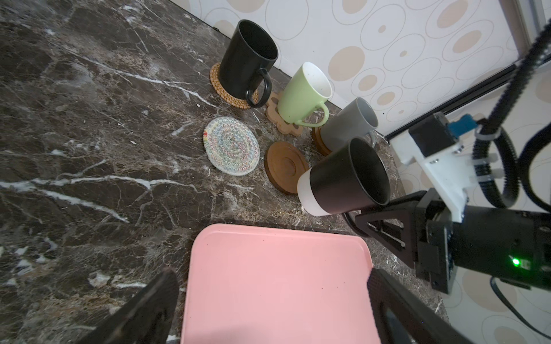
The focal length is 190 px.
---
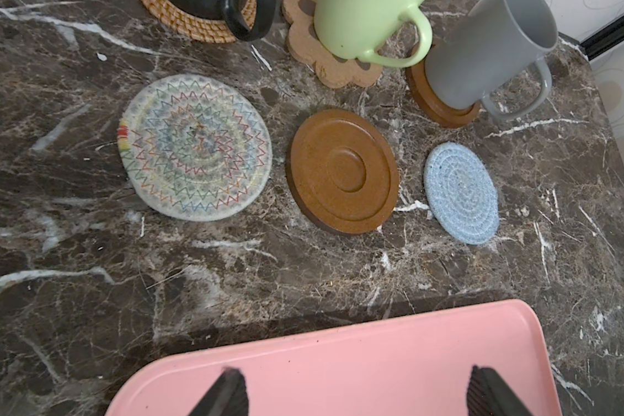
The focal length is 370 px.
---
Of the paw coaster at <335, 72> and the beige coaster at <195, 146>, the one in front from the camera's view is the beige coaster.
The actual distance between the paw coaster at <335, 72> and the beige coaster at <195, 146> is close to 6 inches.
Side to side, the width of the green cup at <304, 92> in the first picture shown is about 4 inches.
